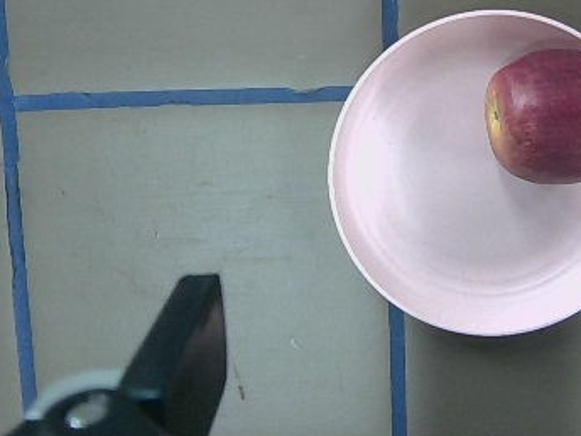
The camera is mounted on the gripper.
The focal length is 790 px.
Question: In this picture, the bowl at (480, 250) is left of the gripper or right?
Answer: Right

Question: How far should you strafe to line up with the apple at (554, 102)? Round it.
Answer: Right 6 centimeters

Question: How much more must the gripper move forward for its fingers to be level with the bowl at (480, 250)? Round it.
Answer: ~32 centimeters

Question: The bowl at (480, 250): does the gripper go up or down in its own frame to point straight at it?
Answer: Down

